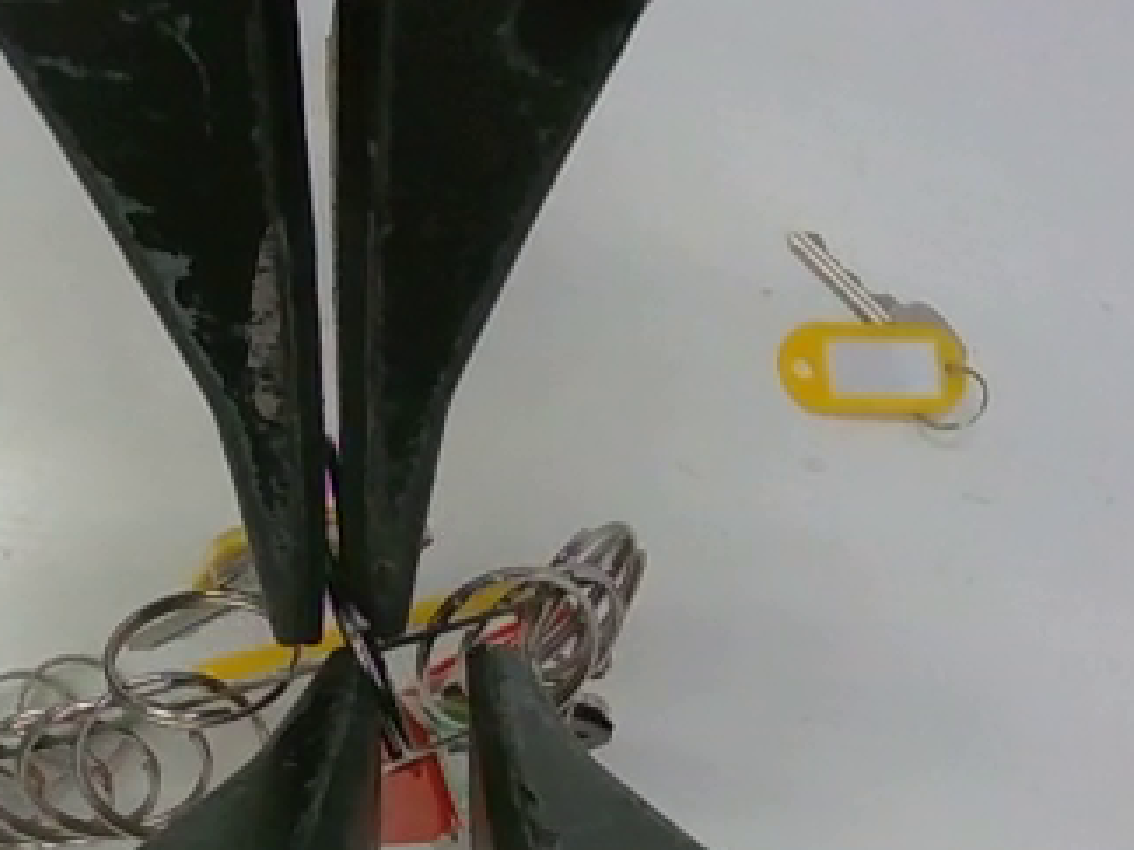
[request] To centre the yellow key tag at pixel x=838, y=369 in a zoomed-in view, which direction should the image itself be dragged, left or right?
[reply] Left.
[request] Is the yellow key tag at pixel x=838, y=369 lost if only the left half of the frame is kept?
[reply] Yes.
